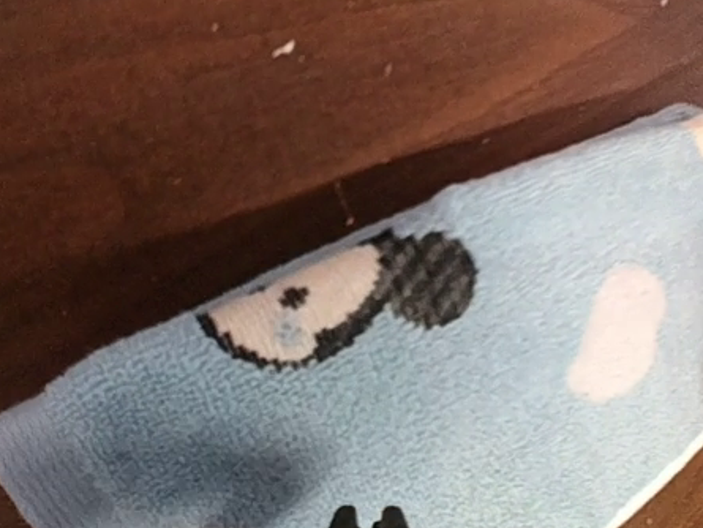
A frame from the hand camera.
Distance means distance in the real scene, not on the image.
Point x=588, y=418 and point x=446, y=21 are 4.8 in apart.
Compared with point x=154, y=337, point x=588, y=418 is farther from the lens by 2.0 in.
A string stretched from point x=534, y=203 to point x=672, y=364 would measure 3.5 in.
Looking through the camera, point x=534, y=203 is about 4.9 in away.
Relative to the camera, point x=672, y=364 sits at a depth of 6.3 in.
